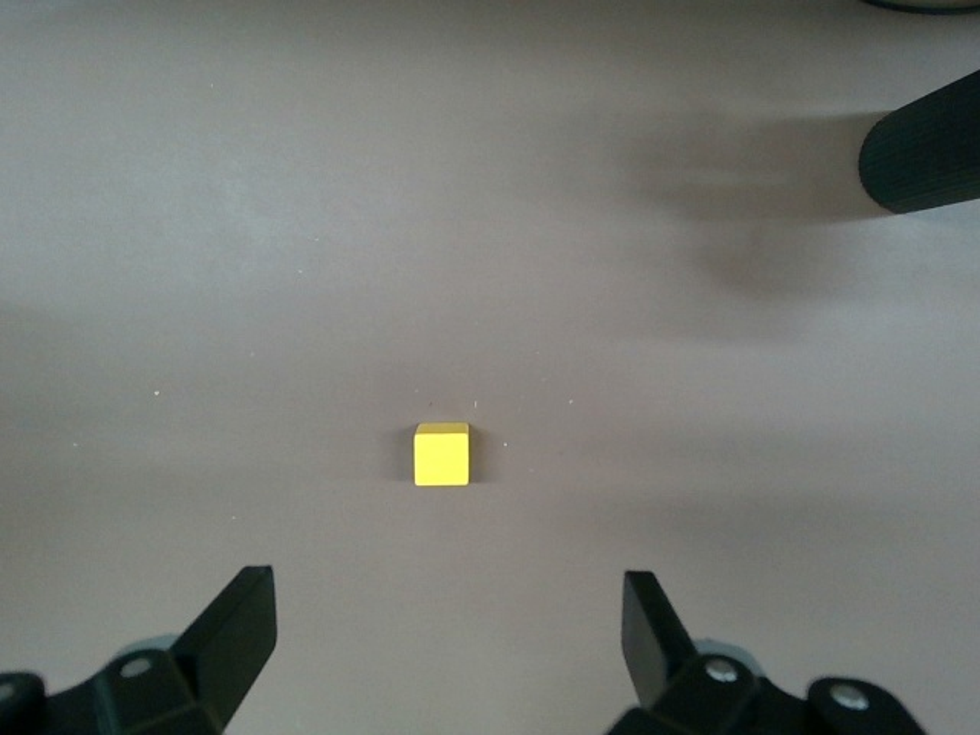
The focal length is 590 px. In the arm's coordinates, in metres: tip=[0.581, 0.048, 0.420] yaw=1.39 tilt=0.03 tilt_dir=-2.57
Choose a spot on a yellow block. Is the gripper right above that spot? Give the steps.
Yellow block: at (440, 444)
Spot straight below the gripper: (488, 390)
Error right in the picture ~ -0.044 m
Error up in the picture ~ -0.044 m
Picture right, in the arm's axes = (cos(yaw), sin(yaw)) = (cos(1.39), sin(1.39)) = (0.180, 0.984)
Picture up, in the arm's axes = (-sin(yaw), cos(yaw)) = (-0.984, 0.180)
Move = error right * picture right + error up * picture up = -0.044 * (0.180, 0.984) + (-0.044) * (-0.984, 0.180) = (0.035, -0.051) m
Target = tip + move = (0.581, 0.048) + (0.035, -0.051) = (0.616, -0.003) m
Distance to move = sqrt(0.035**2 + (-0.051)**2) = 0.062 m
Lined up (within 0.02 m)? 0.062 >= 0.02, so no
